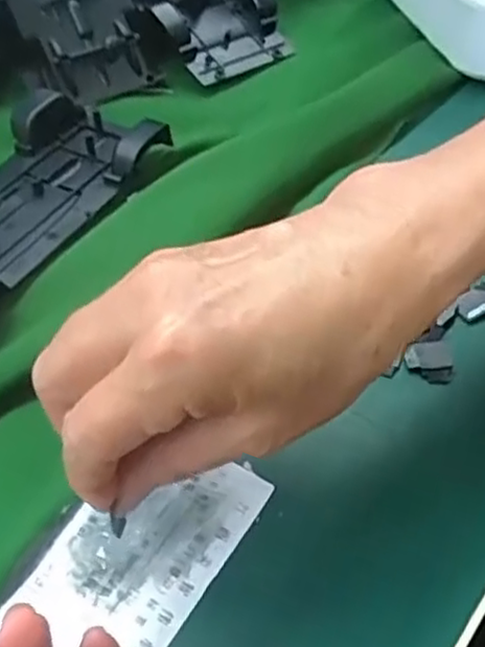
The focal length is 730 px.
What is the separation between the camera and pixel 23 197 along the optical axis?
1.160ft

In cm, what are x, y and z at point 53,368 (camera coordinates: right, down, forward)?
(-5.7, 1.4, 21.5)

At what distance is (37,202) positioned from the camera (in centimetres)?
35.1

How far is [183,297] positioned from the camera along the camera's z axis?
0.645 feet

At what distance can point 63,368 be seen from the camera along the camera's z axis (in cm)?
21.4

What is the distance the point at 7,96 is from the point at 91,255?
149 millimetres

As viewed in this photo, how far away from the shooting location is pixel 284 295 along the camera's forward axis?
0.199 meters

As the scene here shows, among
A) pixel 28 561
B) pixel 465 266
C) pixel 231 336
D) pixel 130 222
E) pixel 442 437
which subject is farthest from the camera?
pixel 130 222

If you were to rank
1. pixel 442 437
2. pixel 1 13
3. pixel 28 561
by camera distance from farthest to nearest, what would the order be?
pixel 1 13
pixel 442 437
pixel 28 561

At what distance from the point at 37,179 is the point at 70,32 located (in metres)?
0.106

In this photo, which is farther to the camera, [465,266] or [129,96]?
[129,96]

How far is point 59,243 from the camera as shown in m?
0.332

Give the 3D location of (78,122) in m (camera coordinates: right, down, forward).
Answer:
(-0.090, -0.109, 0.396)

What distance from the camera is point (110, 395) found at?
0.198 m

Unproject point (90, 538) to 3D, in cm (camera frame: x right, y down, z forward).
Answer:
(-5.6, 7.9, 26.1)

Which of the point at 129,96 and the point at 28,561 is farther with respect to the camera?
the point at 129,96

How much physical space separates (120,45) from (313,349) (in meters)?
0.286

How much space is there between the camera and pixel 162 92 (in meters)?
0.429

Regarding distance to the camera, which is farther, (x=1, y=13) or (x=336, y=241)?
(x=1, y=13)

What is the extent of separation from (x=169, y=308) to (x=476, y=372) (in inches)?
6.38

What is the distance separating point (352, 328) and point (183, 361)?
50mm

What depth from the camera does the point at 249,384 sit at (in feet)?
0.636

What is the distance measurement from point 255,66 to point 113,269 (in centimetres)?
18.8
